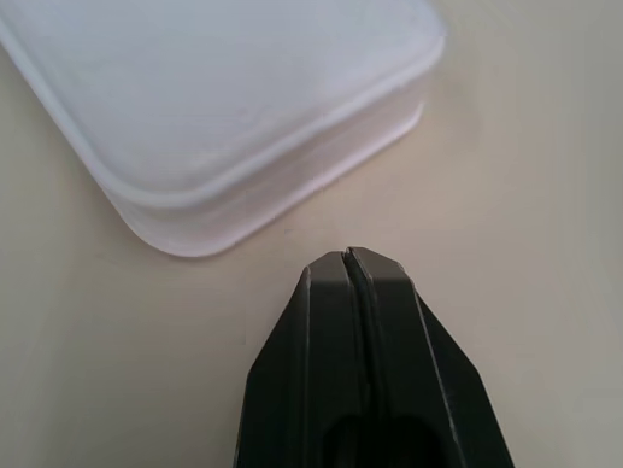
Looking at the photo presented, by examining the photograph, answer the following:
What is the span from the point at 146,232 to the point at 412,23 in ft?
0.25

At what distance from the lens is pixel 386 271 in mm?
75

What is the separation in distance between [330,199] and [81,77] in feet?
0.20

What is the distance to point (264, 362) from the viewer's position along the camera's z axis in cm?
6.4

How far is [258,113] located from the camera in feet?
0.31

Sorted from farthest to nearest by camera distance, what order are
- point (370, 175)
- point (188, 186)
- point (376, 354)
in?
point (370, 175) → point (188, 186) → point (376, 354)

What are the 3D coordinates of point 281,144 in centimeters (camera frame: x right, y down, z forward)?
(-0.6, -1.7, 9.3)

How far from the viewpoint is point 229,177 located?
0.09m

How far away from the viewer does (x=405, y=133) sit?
0.13m

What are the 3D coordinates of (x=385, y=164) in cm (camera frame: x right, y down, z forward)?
(1.9, -1.8, 12.6)

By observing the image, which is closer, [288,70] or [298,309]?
[298,309]

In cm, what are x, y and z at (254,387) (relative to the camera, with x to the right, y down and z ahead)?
(-0.7, 2.0, 6.1)

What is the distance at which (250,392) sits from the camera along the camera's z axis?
0.06 m

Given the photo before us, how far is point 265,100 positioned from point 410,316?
54mm

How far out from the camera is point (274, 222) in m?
0.11

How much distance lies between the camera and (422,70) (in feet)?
0.35

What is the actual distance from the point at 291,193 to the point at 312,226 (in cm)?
1.2

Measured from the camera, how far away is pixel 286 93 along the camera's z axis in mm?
98

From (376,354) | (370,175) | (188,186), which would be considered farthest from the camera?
(370,175)

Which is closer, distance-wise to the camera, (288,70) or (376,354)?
(376,354)

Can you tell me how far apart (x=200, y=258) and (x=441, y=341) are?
0.210 ft

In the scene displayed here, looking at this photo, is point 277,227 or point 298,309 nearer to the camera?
point 298,309
